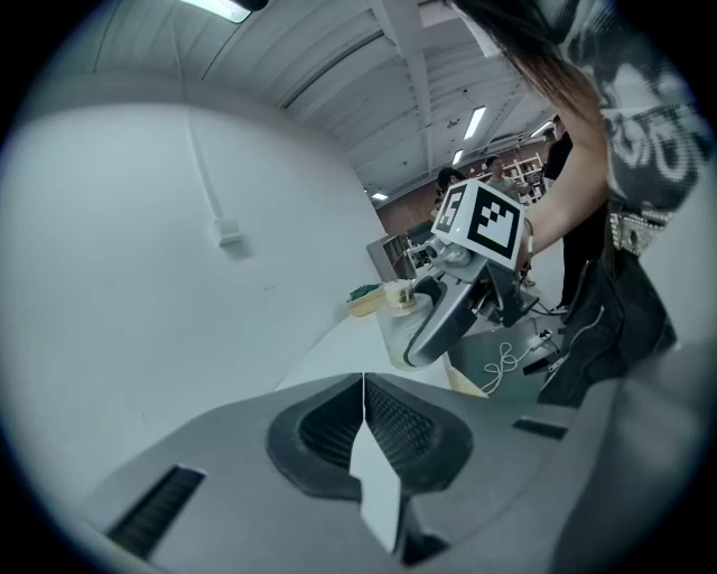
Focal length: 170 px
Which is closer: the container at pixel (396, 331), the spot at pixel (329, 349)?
The container at pixel (396, 331)

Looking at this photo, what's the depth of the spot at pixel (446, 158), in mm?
~3845 mm

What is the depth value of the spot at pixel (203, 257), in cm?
~44.8 cm

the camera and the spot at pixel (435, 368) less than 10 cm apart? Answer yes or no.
No

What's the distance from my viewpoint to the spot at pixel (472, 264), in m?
~0.142 m

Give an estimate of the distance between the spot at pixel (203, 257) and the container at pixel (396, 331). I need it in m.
~0.648 m

